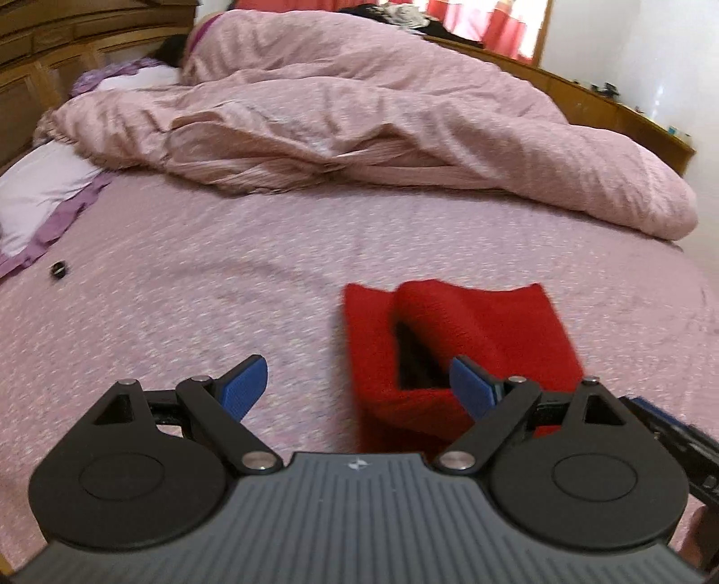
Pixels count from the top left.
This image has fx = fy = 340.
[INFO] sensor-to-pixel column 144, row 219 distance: 46.8 centimeters
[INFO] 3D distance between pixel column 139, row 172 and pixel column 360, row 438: 68.4 centimeters
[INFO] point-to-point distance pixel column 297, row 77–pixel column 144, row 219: 56.1 centimeters
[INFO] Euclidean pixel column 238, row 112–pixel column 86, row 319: 41.4 centimeters
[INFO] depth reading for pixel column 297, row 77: 76.2 centimeters
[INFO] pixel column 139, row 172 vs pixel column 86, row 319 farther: pixel column 139, row 172
